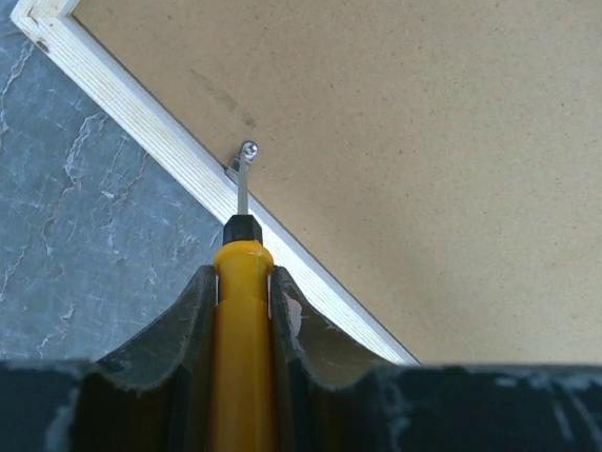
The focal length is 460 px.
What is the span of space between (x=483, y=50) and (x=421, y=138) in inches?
1.49

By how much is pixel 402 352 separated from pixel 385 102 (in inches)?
4.88

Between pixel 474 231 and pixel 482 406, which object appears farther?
pixel 474 231

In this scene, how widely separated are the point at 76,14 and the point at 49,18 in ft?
0.037

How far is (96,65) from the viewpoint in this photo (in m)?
0.171

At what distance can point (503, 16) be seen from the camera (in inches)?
6.62

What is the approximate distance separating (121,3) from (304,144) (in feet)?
0.302

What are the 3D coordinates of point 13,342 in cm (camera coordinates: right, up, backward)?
(-18.2, -7.4, -26.9)

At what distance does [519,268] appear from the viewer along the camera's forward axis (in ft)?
0.696

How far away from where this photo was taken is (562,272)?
212 millimetres

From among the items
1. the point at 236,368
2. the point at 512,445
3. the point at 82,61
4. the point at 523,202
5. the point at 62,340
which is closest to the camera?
the point at 512,445

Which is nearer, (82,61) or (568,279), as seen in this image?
(82,61)

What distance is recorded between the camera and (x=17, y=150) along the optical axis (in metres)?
0.211

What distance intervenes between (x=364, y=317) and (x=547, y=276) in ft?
0.268

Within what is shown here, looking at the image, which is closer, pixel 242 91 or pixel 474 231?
pixel 242 91

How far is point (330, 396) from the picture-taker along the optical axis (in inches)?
1.71

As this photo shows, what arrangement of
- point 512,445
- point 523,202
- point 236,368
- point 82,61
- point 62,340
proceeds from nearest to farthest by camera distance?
point 512,445, point 236,368, point 82,61, point 523,202, point 62,340

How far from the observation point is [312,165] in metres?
0.195

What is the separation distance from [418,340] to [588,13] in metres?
0.153

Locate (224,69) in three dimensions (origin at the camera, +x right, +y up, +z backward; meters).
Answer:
(-0.031, 0.063, -0.179)

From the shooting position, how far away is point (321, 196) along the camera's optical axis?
0.661 feet

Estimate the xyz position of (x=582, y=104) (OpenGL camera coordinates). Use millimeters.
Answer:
(104, 45, -180)

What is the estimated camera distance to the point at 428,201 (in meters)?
0.200
